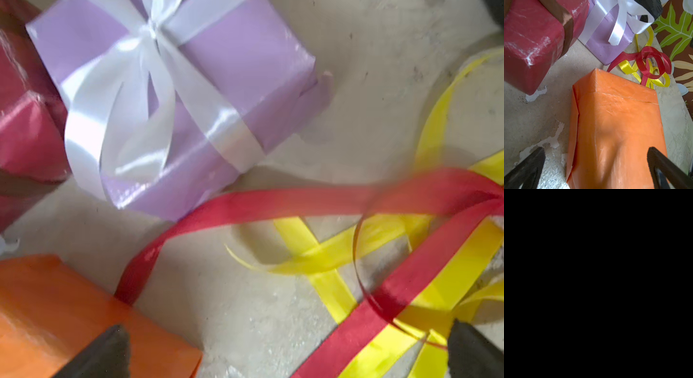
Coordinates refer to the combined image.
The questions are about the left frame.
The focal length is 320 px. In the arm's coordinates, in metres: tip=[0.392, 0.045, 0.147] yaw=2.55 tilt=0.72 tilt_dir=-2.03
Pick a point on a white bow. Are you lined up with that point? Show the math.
White bow: pixel (149, 35)
Where the gripper would land if it went straight down: (312, 288)
Error right in the image ~ -0.084 m
Error up in the image ~ 0.130 m
Image right, in the arm's axes = (cos(yaw), sin(yaw)) = (cos(2.55), sin(2.55)) = (-0.830, 0.558)
Image up, in the arm's axes = (-sin(yaw), cos(yaw)) = (-0.558, -0.830)
Move = error right * image right + error up * image up = -0.084 * (-0.830, 0.558) + 0.130 * (-0.558, -0.830) = (-0.003, -0.155) m
Target = tip + move = (0.392, 0.045) + (-0.003, -0.155) = (0.389, -0.110) m
Length of the move = sqrt((-0.003)**2 + (-0.155)**2) = 0.155 m
Lined up (within 0.02 m)? 0.155 >= 0.02, so no
